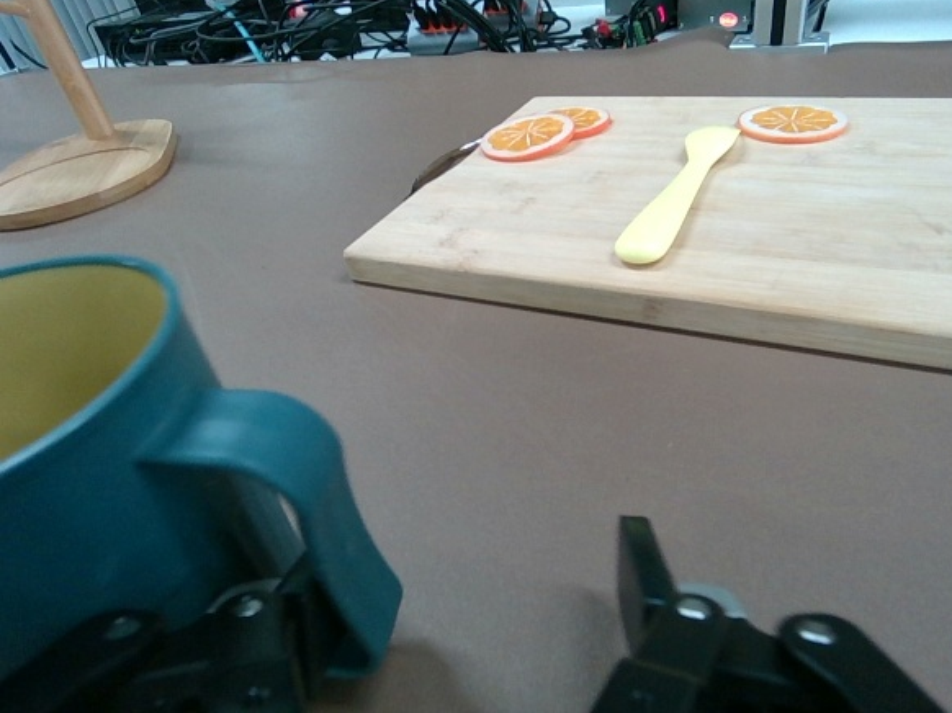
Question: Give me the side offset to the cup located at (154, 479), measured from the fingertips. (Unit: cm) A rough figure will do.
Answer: left 5

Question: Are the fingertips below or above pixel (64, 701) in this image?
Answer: above

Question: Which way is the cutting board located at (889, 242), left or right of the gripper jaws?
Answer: right

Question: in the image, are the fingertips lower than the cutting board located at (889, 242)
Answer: yes

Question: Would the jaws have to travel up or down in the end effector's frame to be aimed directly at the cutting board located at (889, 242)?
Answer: up

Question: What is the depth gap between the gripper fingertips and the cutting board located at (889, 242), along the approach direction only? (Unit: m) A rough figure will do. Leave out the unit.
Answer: 0.10

